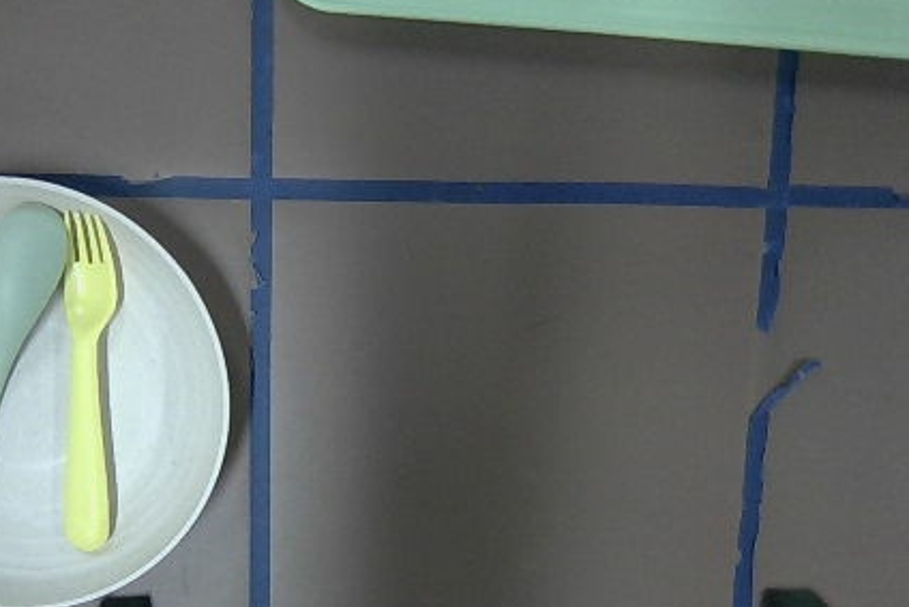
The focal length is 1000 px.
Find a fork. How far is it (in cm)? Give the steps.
Location: (91, 277)
Opposite edges: (91, 213), (91, 550)
Apparent size = 550 - 213 = 337 px
Actual size ≈ 15.8 cm
Distance from the camera = focal length × actual size / apparent size = 1000 × 15.8 / 337 = 46.9 cm
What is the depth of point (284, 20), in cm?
44.9
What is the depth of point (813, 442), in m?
0.48
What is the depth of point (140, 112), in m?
0.46
